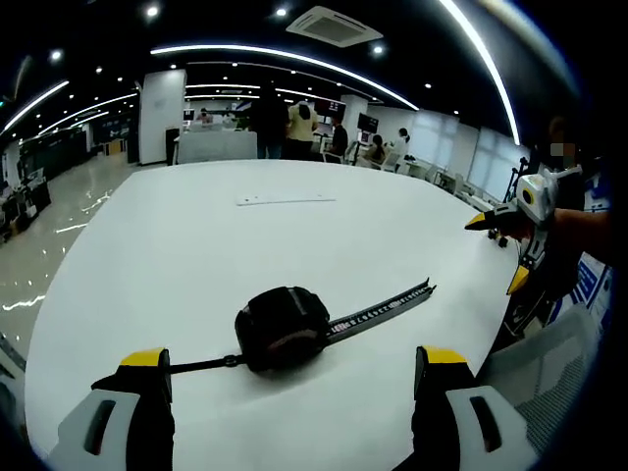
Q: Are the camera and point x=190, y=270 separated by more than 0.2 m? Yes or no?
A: Yes
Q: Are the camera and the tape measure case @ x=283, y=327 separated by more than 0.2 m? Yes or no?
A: No
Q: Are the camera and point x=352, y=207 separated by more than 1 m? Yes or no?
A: No
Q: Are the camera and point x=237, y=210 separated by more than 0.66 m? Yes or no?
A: No
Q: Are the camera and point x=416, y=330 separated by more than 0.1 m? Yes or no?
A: Yes
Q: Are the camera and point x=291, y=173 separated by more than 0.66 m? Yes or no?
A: Yes
